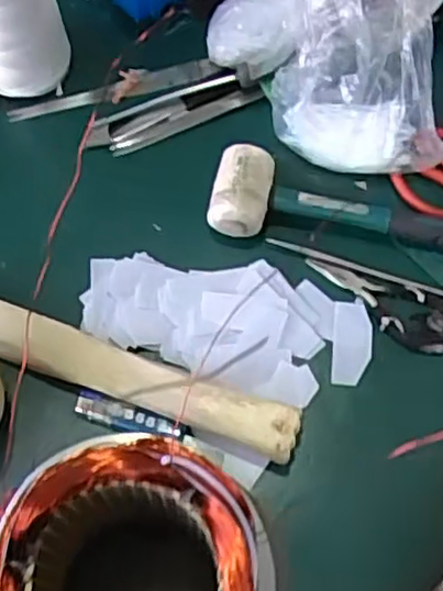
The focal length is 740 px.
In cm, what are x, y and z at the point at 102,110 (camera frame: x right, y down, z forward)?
(-11.0, -17.2, 67.7)

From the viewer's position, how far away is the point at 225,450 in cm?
56.1

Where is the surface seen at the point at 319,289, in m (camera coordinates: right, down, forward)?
(0.079, -0.005, 0.612)

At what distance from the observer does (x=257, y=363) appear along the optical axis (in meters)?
0.587

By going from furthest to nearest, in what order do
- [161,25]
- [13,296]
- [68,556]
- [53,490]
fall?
[161,25] > [13,296] > [68,556] > [53,490]

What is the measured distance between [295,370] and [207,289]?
95mm

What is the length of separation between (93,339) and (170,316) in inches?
2.58

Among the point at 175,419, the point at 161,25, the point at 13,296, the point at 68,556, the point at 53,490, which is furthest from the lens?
the point at 161,25

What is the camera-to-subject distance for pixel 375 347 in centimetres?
59.5

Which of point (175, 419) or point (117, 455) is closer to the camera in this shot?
point (117, 455)

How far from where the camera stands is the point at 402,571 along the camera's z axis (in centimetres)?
54.0

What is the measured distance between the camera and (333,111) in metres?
0.653

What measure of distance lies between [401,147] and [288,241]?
0.127m

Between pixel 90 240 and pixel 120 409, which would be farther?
pixel 90 240

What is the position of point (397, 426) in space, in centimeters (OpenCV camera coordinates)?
(13.3, 10.0, 57.5)

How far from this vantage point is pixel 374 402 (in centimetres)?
58.2

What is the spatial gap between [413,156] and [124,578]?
40.9 cm

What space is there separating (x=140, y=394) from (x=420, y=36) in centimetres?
36.8

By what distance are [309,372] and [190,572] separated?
0.576 ft

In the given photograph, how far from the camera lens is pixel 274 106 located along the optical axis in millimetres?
658

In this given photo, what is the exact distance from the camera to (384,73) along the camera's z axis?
69.4cm

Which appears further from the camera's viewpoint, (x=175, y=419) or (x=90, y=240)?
(x=90, y=240)

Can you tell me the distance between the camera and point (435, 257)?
623mm
